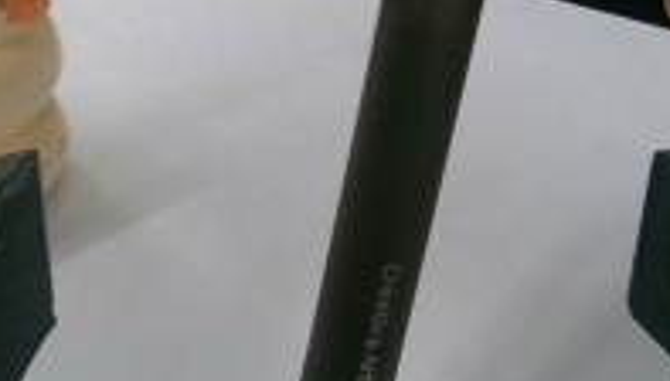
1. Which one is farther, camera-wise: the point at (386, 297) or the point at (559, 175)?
The point at (559, 175) is farther.
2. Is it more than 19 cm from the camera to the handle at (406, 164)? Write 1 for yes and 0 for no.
0
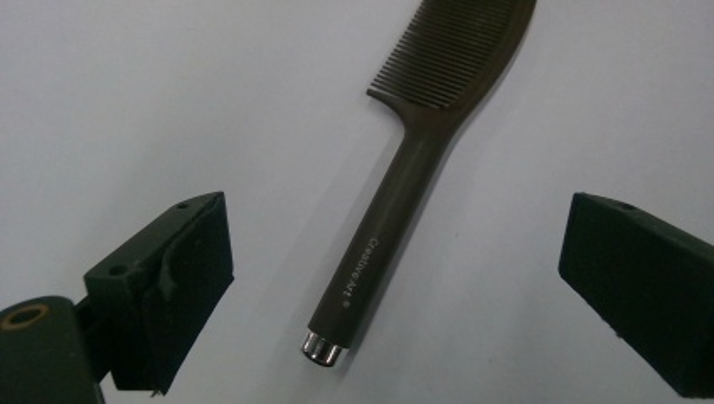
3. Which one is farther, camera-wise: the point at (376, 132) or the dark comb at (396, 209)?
The point at (376, 132) is farther.
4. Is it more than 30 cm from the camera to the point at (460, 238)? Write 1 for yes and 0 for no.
0
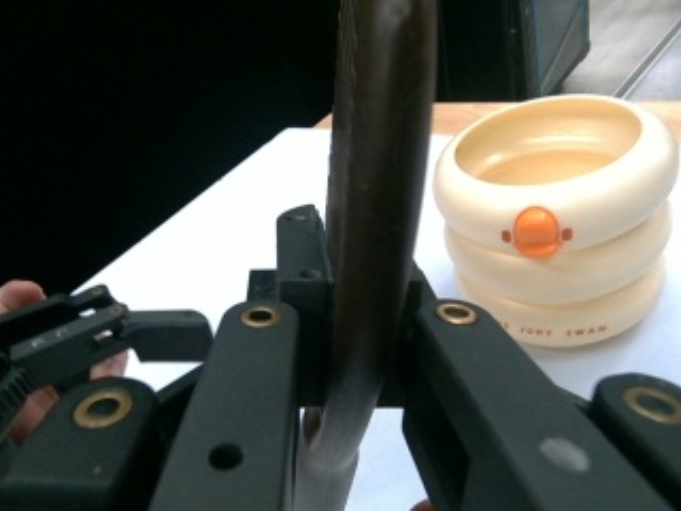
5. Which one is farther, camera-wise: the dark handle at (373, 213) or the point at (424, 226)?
The point at (424, 226) is farther.
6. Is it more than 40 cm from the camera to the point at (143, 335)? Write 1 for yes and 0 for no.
0
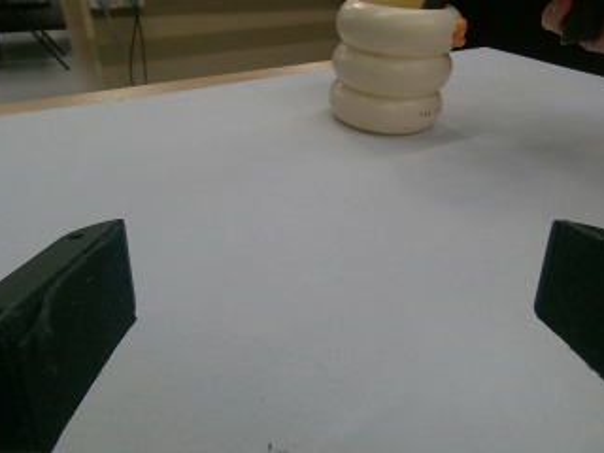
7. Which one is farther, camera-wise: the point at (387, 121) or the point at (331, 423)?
The point at (387, 121) is farther.
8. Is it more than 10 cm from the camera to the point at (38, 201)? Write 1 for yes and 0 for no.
1
